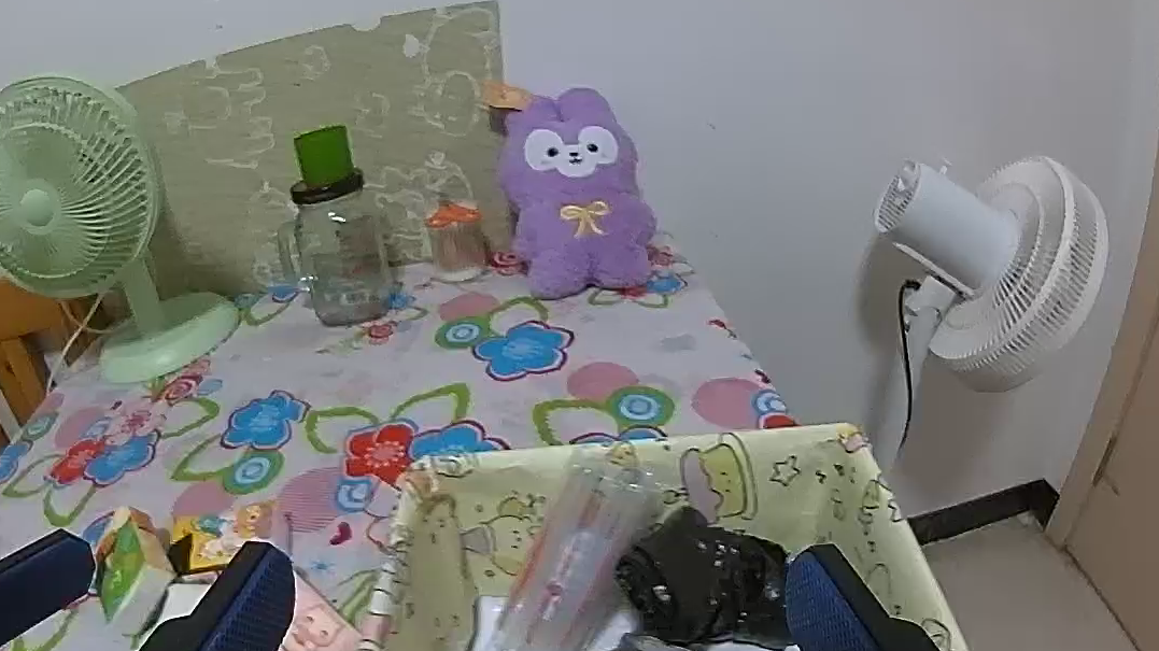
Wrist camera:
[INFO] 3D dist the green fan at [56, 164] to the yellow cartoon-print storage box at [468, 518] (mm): 458
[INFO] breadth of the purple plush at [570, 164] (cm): 12
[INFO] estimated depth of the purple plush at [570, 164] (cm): 60
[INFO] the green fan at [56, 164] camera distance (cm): 42
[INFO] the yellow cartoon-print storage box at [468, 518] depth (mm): 286
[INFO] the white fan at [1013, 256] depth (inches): 22
